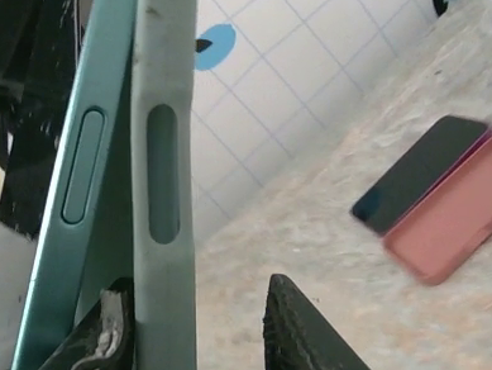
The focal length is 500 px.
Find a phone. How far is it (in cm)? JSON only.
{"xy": [454, 138], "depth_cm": 47.7}
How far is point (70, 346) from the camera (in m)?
0.066
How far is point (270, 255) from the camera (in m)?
0.571
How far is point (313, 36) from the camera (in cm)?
76.8
